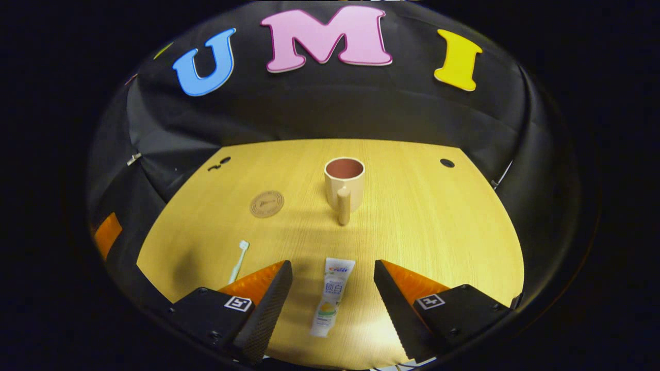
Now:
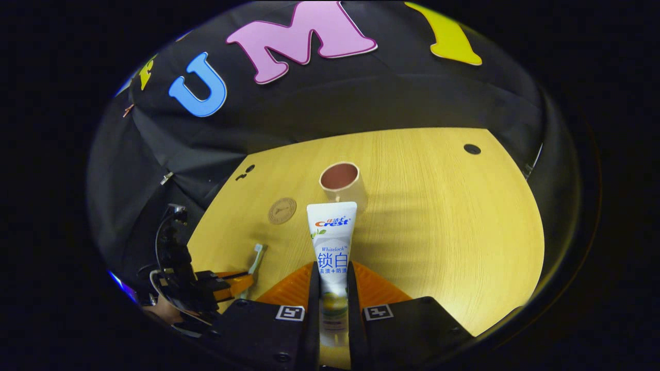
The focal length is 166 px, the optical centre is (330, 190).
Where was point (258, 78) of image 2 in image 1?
[270, 65]
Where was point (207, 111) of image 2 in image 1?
[200, 90]
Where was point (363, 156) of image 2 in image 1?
hidden
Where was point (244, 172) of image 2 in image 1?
[218, 163]
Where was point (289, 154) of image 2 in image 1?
[270, 150]
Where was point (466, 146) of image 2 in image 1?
[442, 160]
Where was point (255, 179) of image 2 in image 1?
[232, 171]
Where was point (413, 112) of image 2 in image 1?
[400, 126]
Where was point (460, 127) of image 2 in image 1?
[436, 144]
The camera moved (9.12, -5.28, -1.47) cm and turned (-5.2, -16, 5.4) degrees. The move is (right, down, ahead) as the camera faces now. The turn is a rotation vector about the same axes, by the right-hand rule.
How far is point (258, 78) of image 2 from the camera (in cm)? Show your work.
Same point in image 1: (270, 65)
Lens distortion: too large to triangulate
Depth by eye ≈ 34.6 cm
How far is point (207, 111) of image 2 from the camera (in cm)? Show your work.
Same point in image 1: (200, 90)
Lens distortion: too large to triangulate
Depth by eye ≈ 45.2 cm
